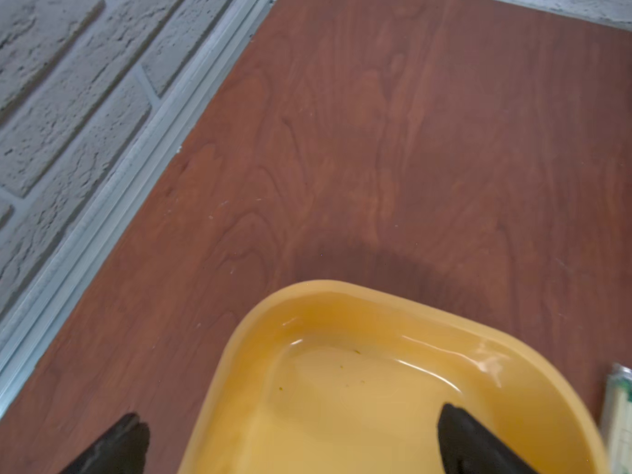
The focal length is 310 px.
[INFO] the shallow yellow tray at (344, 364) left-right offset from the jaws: right by 3.0 centimetres
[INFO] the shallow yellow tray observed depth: 20.0 centimetres
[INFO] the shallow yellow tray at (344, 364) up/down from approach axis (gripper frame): down by 7.0 centimetres
